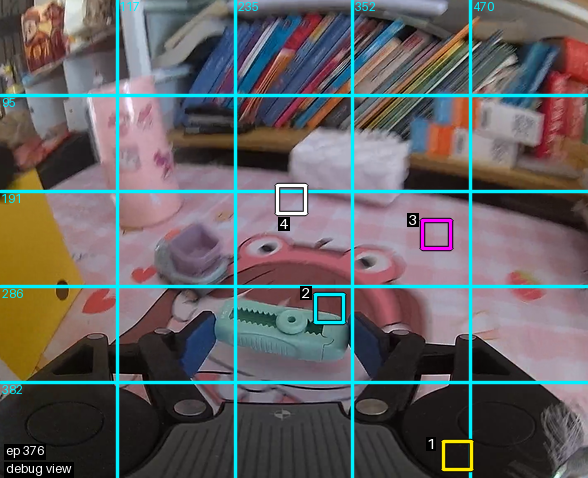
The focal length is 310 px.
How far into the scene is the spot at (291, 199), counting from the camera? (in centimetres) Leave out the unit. 34.7
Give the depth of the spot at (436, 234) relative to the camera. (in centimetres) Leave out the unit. 27.4
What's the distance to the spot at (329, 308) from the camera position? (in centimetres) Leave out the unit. 20.7
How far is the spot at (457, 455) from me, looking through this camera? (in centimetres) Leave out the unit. 3.9
